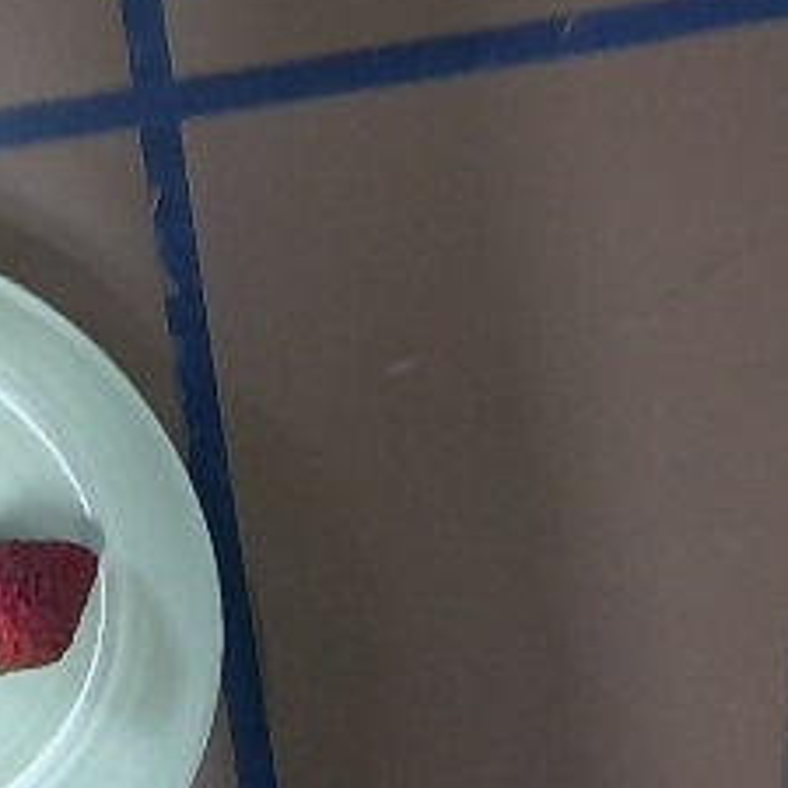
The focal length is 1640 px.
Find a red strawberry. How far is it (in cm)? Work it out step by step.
Pixel: (8, 607)
Edge pixels: (17, 541), (17, 670)
Apparent size = 670 - 541 = 129 px
Real size ≈ 3.0 cm
Depth = focal length × real size / apparent size = 1640 × 3.0 / 129 = 38.1 cm
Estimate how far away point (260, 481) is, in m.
0.412
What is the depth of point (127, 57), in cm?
38.8
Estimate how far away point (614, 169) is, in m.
0.396
